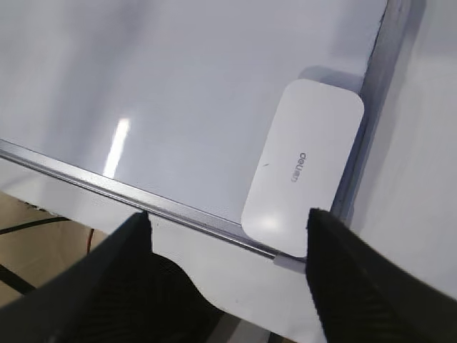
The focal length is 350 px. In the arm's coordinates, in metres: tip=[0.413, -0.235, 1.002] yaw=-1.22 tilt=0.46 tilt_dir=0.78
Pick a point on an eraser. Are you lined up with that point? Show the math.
Eraser: at (304, 167)
Going straight down, the gripper lands at: (262, 191)
Offset right in the picture ≈ 0.031 m
Offset up in the picture ≈ 0.017 m
Picture right, in the arm's axes = (cos(yaw), sin(yaw)) = (cos(-1.22), sin(-1.22)) = (0.344, -0.939)
Picture up, in the arm's axes = (-sin(yaw), cos(yaw)) = (0.939, 0.344)
Move = offset right × picture right + offset up × picture up = 0.031 × (0.344, -0.939) + 0.017 × (0.939, 0.344) = (0.027, -0.023) m
Goal = tip + move = (0.413, -0.235) + (0.027, -0.023) = (0.440, -0.258) m
Distance to move = √(0.027² + (-0.023)²) = 0.035 m
Lined up (within 0.02 m)? 0.035 ≥ 0.02, so no
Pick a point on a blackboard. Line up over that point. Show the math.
Blackboard: at (199, 86)
Going straight down, the gripper lands at: (262, 191)
Offset right in the picture ≈ -0.061 m
Offset up in the picture ≈ 0.090 m
Picture right, in the arm's axes = (cos(yaw), sin(yaw)) = (cos(-1.22), sin(-1.22)) = (0.344, -0.939)
Picture up, in the arm's axes = (-sin(yaw), cos(yaw)) = (0.939, 0.344)
Move = offset right × picture right + offset up × picture up = -0.061 × (0.344, -0.939) + 0.090 × (0.939, 0.344) = (0.064, 0.088) m
Goal = tip + move = (0.413, -0.235) + (0.064, 0.088) = (0.477, -0.147) m
Distance to move = √(0.064² + 0.088²) = 0.109 m
Already lined up (within 0.02 m)? 0.109 ≥ 0.02, so no
